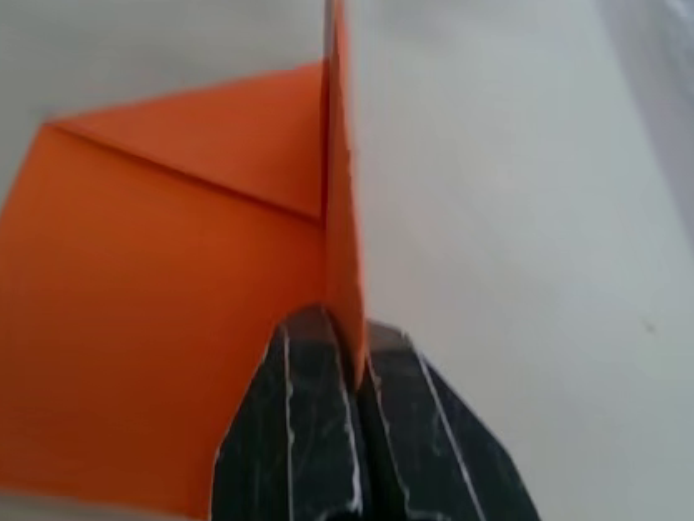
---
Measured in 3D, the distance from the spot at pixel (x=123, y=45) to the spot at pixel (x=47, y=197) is 4.3 centimetres.
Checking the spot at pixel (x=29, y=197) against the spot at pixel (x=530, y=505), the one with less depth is the spot at pixel (x=530, y=505).
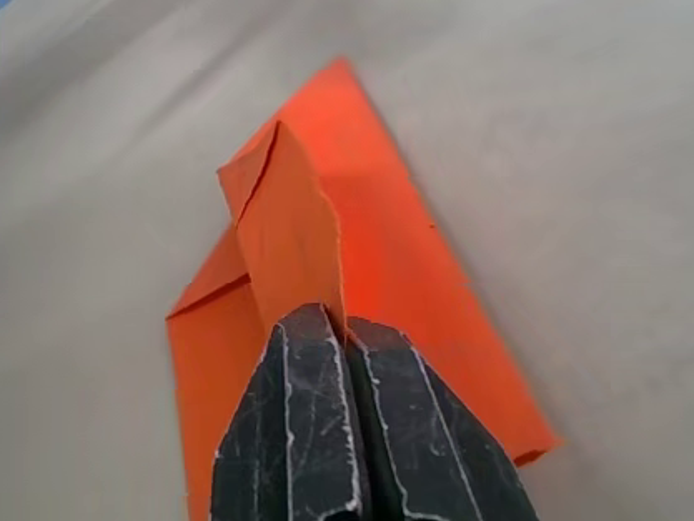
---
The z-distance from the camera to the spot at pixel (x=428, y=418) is 6.8 centimetres.
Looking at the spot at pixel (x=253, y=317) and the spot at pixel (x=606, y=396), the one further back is the spot at pixel (x=253, y=317).
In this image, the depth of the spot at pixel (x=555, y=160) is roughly 13.1 centimetres.
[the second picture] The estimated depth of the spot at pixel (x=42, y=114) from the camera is 26.5 centimetres.
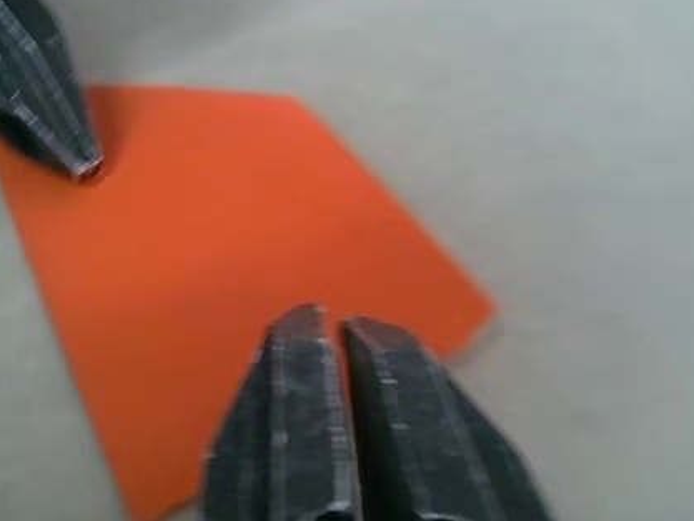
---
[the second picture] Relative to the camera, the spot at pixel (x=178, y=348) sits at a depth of 15.3 centimetres.
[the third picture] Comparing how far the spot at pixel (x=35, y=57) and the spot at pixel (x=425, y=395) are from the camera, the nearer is the spot at pixel (x=425, y=395).
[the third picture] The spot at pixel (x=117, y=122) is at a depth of 14.8 centimetres.
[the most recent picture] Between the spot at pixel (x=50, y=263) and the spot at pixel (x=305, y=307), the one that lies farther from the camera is the spot at pixel (x=50, y=263).
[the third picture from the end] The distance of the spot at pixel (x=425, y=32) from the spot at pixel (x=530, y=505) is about 17.8 centimetres.
